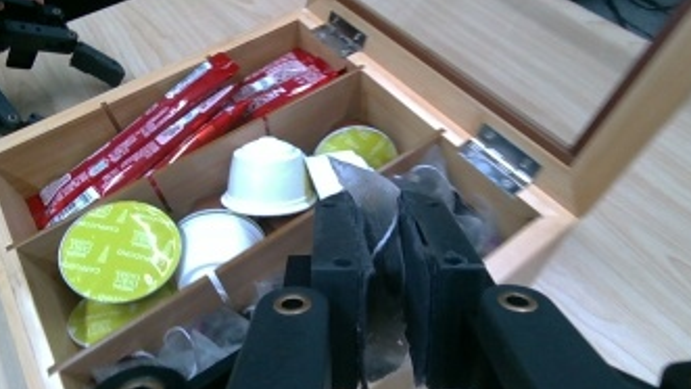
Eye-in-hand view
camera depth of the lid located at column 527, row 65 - 23.3 cm.
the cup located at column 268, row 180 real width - 4.5 cm.
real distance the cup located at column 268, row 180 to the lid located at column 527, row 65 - 14.6 cm.
